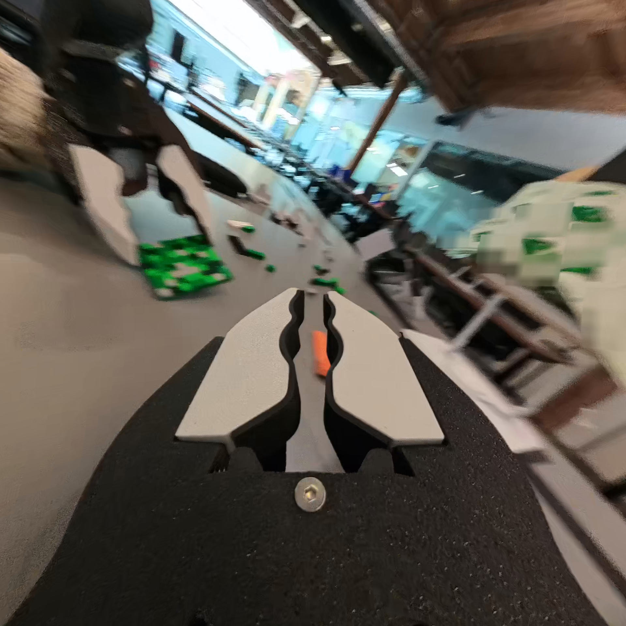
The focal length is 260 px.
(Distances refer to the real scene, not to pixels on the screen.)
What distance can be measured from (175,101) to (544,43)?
4.70 m

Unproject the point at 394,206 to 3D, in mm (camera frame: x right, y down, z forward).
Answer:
(1161, -1525, 3762)

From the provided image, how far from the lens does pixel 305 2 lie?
3.78m

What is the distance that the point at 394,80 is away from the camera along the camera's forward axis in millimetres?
4904

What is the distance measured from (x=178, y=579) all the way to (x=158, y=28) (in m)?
5.83

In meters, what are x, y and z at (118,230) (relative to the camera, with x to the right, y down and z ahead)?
(-0.156, -0.067, 0.211)

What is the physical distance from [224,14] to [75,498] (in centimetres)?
752.4

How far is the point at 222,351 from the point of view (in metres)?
0.09

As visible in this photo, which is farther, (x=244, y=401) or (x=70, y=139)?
(x=70, y=139)

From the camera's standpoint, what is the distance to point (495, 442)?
0.06 metres

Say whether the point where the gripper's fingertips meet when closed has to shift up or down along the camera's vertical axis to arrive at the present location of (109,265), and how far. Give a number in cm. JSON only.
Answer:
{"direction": "up", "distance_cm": 3.0}

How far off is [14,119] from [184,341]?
0.21 m

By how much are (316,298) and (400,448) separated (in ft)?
1.09

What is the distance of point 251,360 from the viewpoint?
84mm

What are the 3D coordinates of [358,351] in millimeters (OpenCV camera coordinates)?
(15, 13, 88)

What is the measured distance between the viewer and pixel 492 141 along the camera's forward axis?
4202 millimetres

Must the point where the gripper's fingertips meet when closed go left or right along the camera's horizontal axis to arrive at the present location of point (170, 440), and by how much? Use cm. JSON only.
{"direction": "left", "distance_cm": 3.4}

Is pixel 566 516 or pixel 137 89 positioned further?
pixel 566 516

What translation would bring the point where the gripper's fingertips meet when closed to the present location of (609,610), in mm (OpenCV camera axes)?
(241, 253, 71)

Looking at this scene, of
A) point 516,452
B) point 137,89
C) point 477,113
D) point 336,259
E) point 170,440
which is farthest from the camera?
point 477,113

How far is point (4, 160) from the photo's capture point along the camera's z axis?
0.22 metres

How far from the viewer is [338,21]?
394.6cm

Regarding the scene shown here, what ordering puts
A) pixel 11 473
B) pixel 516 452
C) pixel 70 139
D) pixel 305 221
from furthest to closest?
1. pixel 305 221
2. pixel 516 452
3. pixel 70 139
4. pixel 11 473

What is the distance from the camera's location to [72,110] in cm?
19.3

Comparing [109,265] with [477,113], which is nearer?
[109,265]

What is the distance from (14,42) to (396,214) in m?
3.76

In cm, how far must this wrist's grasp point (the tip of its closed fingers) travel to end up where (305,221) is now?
87.5
